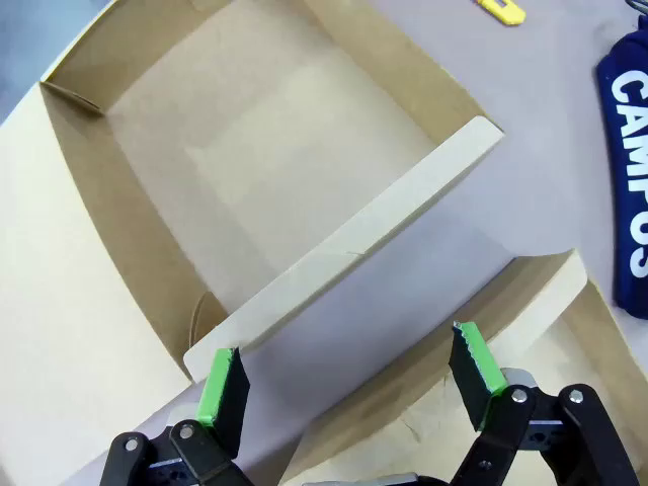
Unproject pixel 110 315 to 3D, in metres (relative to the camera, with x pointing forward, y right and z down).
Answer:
(0.170, -0.112, 0.035)

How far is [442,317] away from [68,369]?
234 mm

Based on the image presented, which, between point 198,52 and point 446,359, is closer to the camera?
point 446,359

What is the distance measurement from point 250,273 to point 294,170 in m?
0.077

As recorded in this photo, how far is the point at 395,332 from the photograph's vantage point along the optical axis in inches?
9.24

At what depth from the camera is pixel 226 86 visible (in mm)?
260

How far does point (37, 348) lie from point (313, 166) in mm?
215

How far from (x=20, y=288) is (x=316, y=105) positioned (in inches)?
9.22

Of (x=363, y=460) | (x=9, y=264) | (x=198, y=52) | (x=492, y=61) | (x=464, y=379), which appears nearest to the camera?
(x=464, y=379)

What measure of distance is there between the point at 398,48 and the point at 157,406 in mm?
232

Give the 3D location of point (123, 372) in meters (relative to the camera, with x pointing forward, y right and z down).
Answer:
(0.165, -0.105, 0.065)

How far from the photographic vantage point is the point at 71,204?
179mm

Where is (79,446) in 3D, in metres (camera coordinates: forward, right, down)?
(0.159, -0.144, 0.116)

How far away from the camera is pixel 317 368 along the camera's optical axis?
0.791 feet

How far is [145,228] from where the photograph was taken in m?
0.227

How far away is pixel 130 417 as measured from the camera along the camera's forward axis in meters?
0.160

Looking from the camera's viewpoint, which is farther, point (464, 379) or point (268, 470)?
point (268, 470)

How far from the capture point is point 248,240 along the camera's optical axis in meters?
0.251

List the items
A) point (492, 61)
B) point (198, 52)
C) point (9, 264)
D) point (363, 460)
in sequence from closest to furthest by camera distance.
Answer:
point (363, 460)
point (9, 264)
point (492, 61)
point (198, 52)

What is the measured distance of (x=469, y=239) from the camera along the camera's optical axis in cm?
23.2

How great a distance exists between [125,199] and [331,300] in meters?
0.157

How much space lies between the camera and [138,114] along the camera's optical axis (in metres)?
0.269

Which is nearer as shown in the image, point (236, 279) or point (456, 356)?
point (456, 356)
